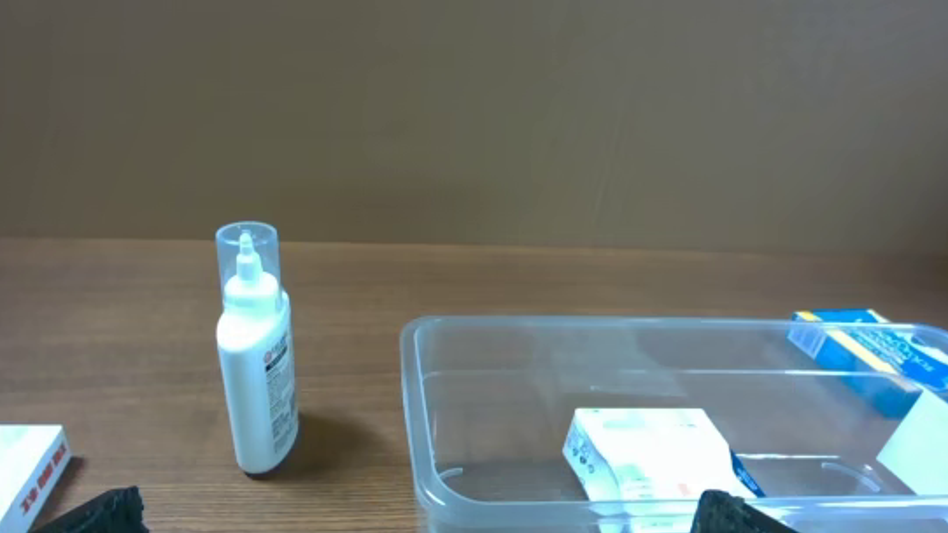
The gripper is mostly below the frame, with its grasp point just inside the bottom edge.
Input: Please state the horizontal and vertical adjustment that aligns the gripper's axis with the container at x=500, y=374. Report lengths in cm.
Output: The alignment correction needed for the container at x=500, y=374 in the gripper frame is 4.3 cm right and 9.5 cm down.
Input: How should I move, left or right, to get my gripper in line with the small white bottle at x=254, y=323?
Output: I'd say left.
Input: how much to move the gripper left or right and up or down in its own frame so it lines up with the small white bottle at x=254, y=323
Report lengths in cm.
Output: Move the gripper 8.4 cm left and 5.7 cm down.
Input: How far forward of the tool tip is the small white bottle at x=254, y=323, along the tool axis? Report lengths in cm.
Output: Approximately 18.4 cm.
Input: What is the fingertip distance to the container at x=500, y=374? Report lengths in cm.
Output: Roughly 22.4 cm.
